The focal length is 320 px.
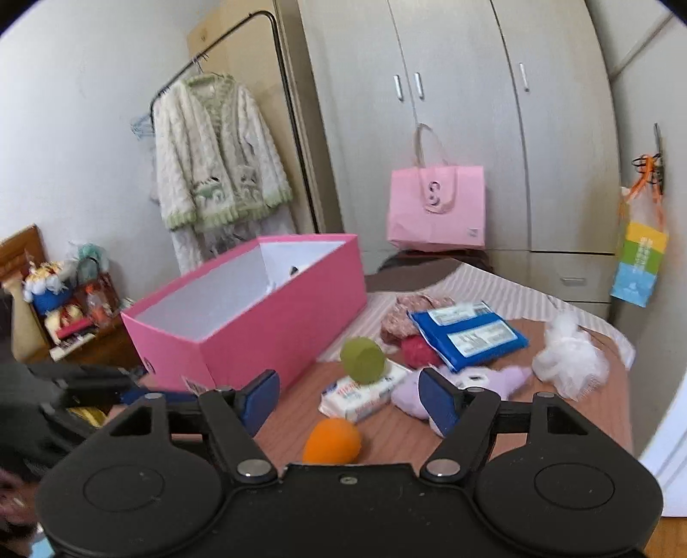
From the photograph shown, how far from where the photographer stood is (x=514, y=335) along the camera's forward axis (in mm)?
325

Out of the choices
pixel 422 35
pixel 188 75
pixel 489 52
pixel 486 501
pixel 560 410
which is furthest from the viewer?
pixel 188 75

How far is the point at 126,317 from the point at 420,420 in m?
0.353

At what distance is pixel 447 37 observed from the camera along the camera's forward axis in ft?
2.416

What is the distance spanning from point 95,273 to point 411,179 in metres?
1.420

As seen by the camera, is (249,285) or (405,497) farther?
(249,285)

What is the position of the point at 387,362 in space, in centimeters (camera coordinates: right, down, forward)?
(4.2, 6.0, 32.5)

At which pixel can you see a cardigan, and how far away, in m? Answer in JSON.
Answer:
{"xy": [215, 172], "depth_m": 1.069}

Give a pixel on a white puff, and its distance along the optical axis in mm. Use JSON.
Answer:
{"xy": [569, 354], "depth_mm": 246}

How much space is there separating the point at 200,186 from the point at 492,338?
43.99 inches

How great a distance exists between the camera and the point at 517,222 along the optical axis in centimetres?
94.6

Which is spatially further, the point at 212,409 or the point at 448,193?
the point at 448,193

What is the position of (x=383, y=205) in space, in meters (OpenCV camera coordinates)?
(0.132, -0.358, 1.130)

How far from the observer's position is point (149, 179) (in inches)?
54.66

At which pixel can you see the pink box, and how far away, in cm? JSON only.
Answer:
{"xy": [258, 318], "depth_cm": 29.5}

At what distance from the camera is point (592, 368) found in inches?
8.95

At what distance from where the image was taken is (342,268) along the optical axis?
16.57 inches

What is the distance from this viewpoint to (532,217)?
2.997 feet

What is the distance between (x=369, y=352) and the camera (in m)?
0.296

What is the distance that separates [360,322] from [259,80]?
1346 mm
